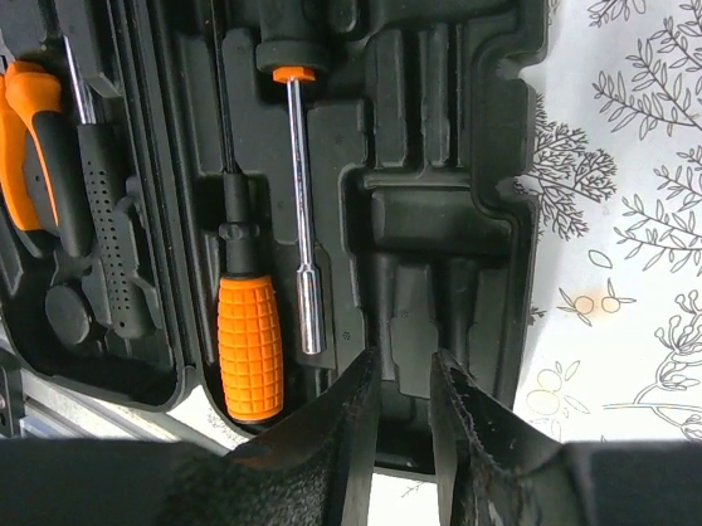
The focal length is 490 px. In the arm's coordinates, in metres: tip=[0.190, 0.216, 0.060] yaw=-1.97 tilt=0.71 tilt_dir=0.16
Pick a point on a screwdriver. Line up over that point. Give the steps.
Screwdriver: at (249, 342)
Spot straight below the gripper: (441, 326)
Error right in the picture ≈ -0.081 m
Error up in the picture ≈ -0.016 m
Picture right, in the arm's axes = (cos(yaw), sin(yaw)) = (cos(-1.97), sin(-1.97)) = (-0.389, -0.921)
Picture up, in the arm's axes = (-sin(yaw), cos(yaw)) = (0.921, -0.389)
Move = error right * picture right + error up * picture up = -0.081 * (-0.389, -0.921) + (-0.016) * (0.921, -0.389) = (0.017, 0.081) m
New position = tip + move = (0.190, 0.216) + (0.017, 0.081) = (0.207, 0.297) m
Distance to move = sqrt(0.017^2 + 0.081^2) = 0.083 m
Lined up to begin with (within 0.02 m)? 0.083 >= 0.02, so no
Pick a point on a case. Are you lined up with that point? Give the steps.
Case: at (420, 103)
Spot straight below the gripper: (441, 326)
Error right in the picture ≈ -0.009 m
Error up in the picture ≈ 0.075 m
Picture right, in the arm's axes = (cos(yaw), sin(yaw)) = (cos(-1.97), sin(-1.97)) = (-0.389, -0.921)
Picture up, in the arm's axes = (-sin(yaw), cos(yaw)) = (0.921, -0.389)
Move = error right * picture right + error up * picture up = -0.009 * (-0.389, -0.921) + 0.075 * (0.921, -0.389) = (0.073, -0.021) m
New position = tip + move = (0.190, 0.216) + (0.073, -0.021) = (0.263, 0.195) m
Distance to move = sqrt(0.073^2 + (-0.021)^2) = 0.076 m
Lined up (within 0.02 m)? 0.076 >= 0.02, so no
